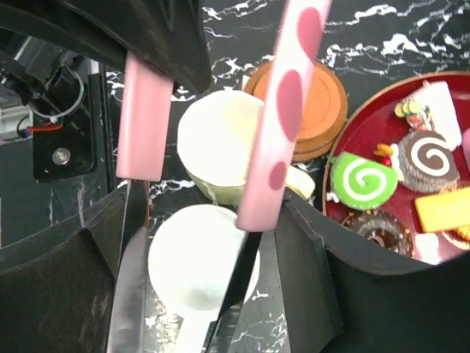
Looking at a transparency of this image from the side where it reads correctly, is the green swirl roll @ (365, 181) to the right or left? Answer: right
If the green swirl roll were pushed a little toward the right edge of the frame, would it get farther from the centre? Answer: yes
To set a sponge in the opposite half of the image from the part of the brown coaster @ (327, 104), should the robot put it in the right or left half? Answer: left
